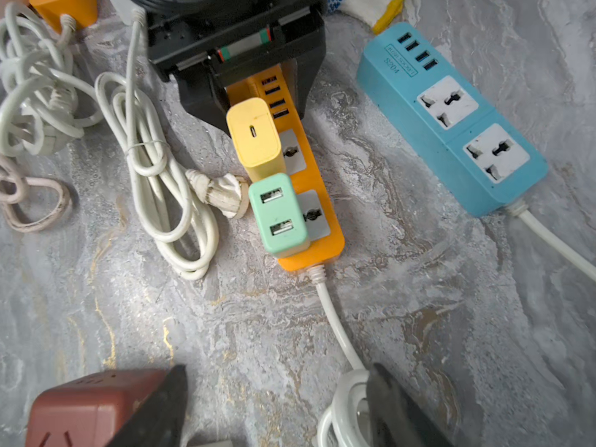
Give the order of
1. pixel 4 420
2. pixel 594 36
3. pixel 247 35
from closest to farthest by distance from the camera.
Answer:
pixel 247 35 < pixel 4 420 < pixel 594 36

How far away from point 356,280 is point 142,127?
0.213 m

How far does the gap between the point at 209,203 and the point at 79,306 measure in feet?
0.425

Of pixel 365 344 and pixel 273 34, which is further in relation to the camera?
pixel 365 344

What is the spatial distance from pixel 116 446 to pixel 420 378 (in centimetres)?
20.1

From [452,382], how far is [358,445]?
0.086 m

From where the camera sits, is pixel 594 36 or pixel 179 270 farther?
pixel 594 36

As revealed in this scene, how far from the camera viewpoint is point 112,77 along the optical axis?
243mm

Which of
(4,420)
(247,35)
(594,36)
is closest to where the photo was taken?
(247,35)

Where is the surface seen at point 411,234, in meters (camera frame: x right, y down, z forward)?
(0.090, 0.008, 0.232)

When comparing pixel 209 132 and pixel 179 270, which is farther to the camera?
pixel 209 132

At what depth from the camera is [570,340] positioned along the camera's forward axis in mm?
214

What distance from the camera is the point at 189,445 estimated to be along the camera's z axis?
0.197 metres

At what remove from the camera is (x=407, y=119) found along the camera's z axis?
23.6cm

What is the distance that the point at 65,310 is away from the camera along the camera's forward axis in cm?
21.7

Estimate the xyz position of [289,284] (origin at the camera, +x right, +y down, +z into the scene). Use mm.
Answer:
(-8, 44, 223)

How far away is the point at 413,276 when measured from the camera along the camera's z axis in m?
0.224

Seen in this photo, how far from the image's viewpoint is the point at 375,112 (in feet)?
0.850

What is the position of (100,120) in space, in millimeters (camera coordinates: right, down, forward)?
(-186, -90, 256)

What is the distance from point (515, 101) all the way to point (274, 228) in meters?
0.246

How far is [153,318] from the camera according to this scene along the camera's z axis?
0.216 m

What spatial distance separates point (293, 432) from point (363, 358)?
6.8 centimetres

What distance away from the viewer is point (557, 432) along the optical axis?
20.1 centimetres
